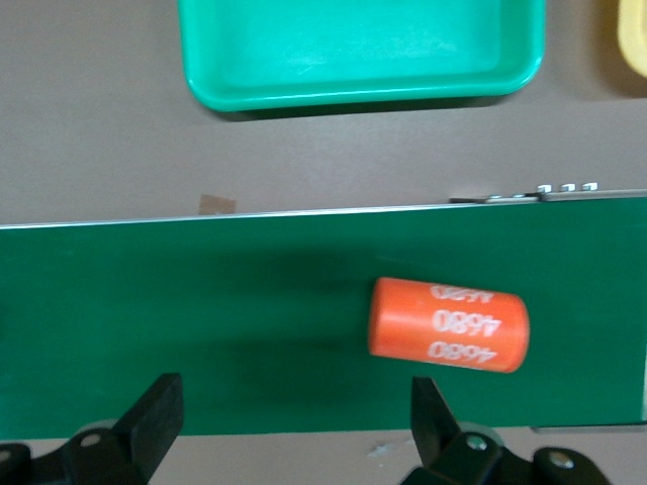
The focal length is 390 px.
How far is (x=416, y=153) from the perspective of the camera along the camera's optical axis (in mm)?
305

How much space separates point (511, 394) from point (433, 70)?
0.238 metres

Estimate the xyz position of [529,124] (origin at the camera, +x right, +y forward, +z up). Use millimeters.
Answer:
(156, 299, 92)

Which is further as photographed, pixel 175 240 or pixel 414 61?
pixel 414 61

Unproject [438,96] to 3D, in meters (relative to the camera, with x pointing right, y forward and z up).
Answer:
(0.080, 0.276, 0.105)

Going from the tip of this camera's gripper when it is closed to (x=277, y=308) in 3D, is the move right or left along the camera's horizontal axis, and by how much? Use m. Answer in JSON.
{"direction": "left", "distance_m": 0.021}

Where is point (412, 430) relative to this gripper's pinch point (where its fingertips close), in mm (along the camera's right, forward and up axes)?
(43, -20, -9)

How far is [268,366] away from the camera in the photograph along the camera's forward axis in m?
0.258

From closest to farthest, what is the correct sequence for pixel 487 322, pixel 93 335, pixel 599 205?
1. pixel 487 322
2. pixel 599 205
3. pixel 93 335

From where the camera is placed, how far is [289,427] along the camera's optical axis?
263 millimetres

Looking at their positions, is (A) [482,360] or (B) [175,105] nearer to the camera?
(A) [482,360]

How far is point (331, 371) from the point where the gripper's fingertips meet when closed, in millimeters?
98

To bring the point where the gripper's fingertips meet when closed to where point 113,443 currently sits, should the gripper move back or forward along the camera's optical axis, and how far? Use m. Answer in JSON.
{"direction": "back", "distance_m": 0.058}

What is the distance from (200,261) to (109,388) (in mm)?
111

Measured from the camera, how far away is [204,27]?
28.4cm

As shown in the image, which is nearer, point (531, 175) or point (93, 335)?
point (93, 335)

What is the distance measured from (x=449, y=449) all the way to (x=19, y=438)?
12.19 inches

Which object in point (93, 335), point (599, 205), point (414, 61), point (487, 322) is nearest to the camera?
point (487, 322)

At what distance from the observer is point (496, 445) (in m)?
0.104

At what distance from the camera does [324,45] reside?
0.968ft

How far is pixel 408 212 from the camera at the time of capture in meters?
0.242

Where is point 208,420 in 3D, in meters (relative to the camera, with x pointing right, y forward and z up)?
(-0.080, 0.264, -0.120)

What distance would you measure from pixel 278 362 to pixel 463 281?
131 millimetres

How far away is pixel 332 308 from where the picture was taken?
252 millimetres

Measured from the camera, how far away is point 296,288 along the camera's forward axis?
9.88 inches

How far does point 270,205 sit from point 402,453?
0.245 metres

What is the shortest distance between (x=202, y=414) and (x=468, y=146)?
276mm
